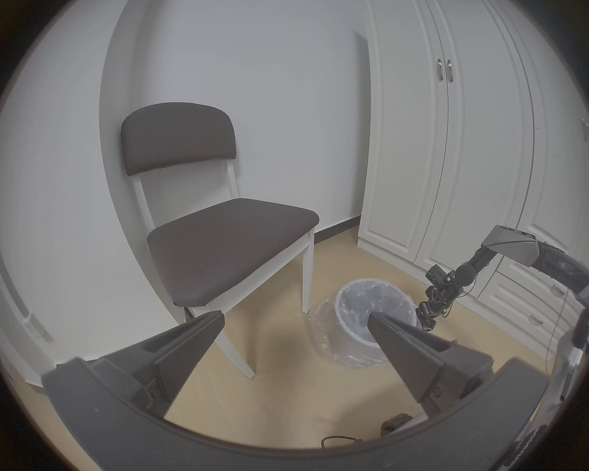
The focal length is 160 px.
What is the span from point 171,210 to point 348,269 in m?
0.909

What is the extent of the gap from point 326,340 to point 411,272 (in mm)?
719

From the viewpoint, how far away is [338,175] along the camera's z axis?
1007mm

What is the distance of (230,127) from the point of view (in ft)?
1.625

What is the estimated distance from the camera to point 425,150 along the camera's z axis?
53.4 centimetres

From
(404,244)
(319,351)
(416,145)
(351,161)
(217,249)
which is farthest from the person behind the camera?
(351,161)

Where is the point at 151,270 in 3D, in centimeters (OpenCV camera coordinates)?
(-41.2, 10.2, 35.6)

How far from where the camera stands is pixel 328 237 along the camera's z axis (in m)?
1.190

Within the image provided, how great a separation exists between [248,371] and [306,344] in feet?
0.737

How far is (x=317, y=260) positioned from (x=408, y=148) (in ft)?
2.573

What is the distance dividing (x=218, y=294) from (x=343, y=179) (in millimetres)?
1077

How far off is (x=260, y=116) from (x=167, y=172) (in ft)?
1.454

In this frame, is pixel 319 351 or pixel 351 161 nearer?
pixel 319 351

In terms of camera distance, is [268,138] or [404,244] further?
[404,244]

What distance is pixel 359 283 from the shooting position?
0.459 m

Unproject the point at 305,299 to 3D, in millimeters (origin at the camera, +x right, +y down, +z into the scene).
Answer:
(43, 250, 591)

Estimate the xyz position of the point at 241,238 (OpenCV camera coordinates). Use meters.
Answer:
(-0.108, 0.006, 0.314)

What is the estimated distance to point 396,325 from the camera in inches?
2.48

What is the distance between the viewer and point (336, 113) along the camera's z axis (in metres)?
0.793

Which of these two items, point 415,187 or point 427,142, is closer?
point 427,142

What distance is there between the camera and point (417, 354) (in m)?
0.042

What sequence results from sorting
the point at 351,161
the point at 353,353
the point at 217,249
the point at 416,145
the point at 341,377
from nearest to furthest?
the point at 217,249 < the point at 353,353 < the point at 341,377 < the point at 416,145 < the point at 351,161

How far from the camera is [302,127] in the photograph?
2.348 ft
